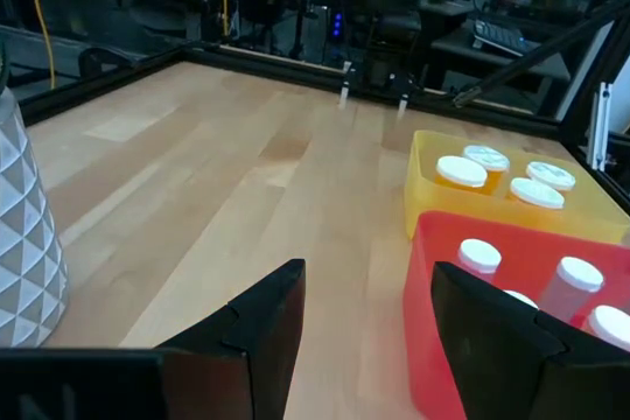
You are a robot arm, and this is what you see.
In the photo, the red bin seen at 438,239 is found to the right of the gripper.
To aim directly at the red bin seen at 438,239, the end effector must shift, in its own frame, down.
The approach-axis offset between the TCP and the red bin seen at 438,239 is 0.16 m.
